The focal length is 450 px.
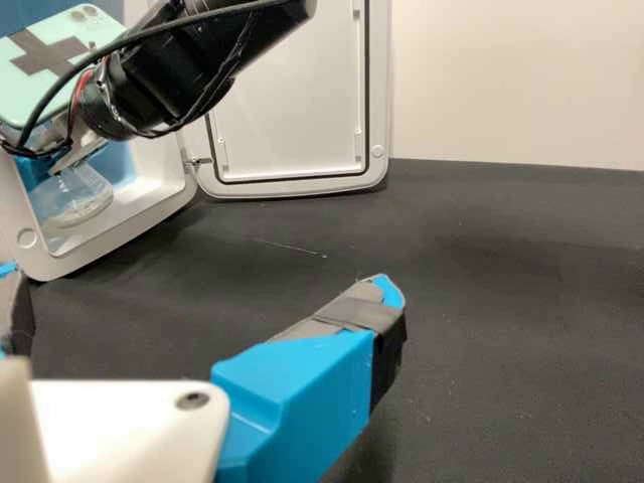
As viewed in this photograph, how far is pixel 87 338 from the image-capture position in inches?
14.72

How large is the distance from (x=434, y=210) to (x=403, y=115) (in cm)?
22.2

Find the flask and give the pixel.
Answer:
(78, 197)

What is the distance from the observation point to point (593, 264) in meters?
0.438

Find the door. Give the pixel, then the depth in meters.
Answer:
(291,91), 0.578 meters

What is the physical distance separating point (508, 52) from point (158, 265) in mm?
544

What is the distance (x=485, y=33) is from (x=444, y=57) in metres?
0.060

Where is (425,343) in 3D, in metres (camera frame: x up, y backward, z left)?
(-0.077, -0.348, -0.081)

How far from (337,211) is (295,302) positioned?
0.203m

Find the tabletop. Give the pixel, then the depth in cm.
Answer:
[503, 302], 39.1 cm

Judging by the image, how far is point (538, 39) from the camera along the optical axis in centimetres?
61.7

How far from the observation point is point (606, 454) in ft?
0.851

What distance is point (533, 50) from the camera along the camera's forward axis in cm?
62.5

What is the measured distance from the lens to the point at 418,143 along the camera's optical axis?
28.76 inches

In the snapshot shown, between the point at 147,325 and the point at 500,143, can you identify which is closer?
the point at 147,325

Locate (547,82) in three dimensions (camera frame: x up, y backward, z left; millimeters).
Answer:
(225, -636, -318)

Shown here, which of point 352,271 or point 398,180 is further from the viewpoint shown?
point 398,180

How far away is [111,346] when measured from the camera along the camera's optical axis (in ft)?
1.193

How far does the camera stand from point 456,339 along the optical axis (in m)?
0.350

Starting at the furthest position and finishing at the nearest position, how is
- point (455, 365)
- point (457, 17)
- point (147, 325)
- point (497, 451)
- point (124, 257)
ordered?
1. point (457, 17)
2. point (124, 257)
3. point (147, 325)
4. point (455, 365)
5. point (497, 451)
